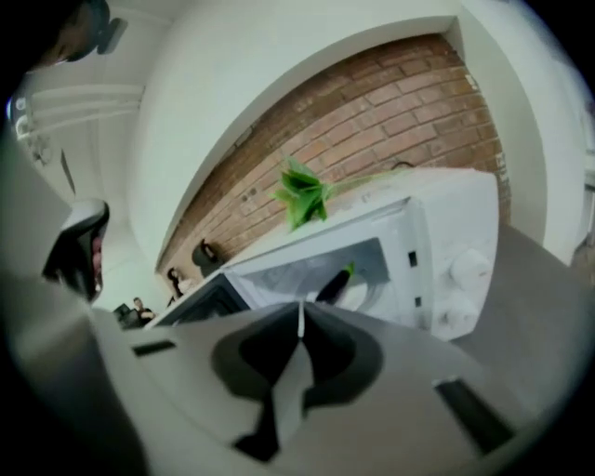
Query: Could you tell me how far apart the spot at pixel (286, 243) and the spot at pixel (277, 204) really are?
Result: about 45.4 cm
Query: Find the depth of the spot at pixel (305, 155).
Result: about 48.4 cm
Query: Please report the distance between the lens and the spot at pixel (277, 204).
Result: about 61.2 cm
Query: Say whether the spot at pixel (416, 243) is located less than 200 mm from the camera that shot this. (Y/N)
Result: Y
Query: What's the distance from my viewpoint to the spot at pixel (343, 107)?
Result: about 36.6 cm
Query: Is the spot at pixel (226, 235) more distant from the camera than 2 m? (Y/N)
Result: N
